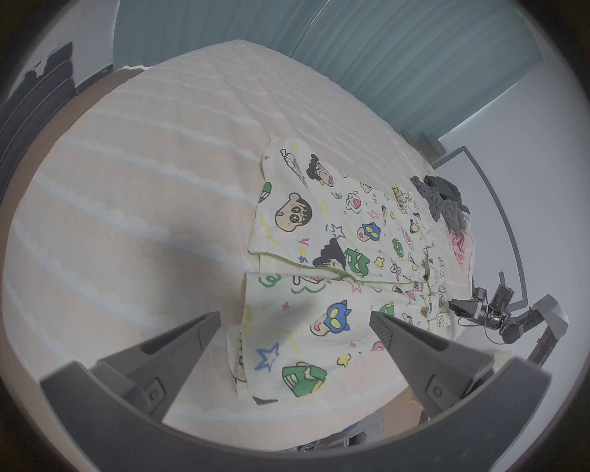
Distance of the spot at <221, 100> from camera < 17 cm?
Nope.
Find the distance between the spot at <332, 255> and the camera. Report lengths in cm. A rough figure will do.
19
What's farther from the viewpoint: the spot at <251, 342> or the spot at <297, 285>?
spot at <297, 285>
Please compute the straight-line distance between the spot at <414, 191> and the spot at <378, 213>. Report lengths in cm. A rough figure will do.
44
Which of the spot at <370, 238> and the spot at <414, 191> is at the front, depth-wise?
spot at <370, 238>
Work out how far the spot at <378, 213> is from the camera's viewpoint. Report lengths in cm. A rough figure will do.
30
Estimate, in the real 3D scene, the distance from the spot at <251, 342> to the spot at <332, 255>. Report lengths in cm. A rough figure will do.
13
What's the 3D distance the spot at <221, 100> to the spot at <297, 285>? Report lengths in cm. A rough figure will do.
35
